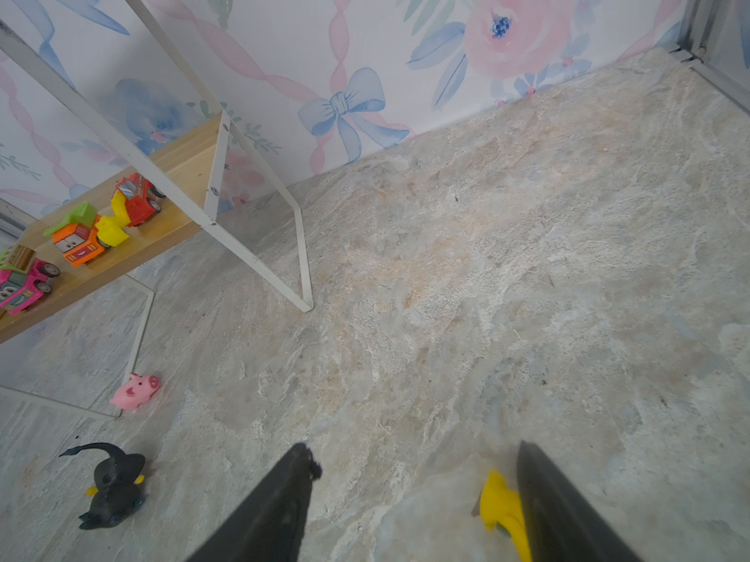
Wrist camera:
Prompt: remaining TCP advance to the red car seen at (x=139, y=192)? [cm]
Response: It's 22.4 centimetres.

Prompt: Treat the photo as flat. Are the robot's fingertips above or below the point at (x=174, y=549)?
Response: The robot's fingertips appear above the point at (x=174, y=549) in the photo.

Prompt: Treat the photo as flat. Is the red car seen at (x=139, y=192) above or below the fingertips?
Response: The red car seen at (x=139, y=192) appears above the fingertips in the photo.

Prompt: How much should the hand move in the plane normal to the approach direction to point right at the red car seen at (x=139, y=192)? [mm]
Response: Shift 239 millimetres to the left and 27 millimetres up.

